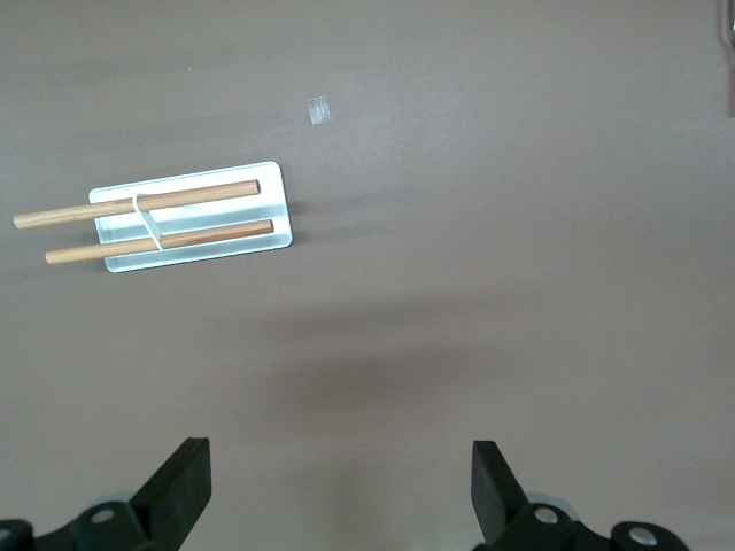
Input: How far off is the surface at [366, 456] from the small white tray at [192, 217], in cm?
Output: distance from the small white tray at [192, 217] to the surface at [366, 456] is roughly 38.8 centimetres
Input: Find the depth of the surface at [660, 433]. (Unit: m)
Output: In camera coordinates, the surface at [660, 433] has a depth of 0.603 metres.
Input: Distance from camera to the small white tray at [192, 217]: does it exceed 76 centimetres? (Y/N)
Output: N.
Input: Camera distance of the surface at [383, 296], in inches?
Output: The distance from the camera to the surface at [383, 296] is 22.5 inches.
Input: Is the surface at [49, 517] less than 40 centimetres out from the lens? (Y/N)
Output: N.
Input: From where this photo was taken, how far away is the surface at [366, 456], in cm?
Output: Looking through the camera, the surface at [366, 456] is about 60.8 centimetres away.
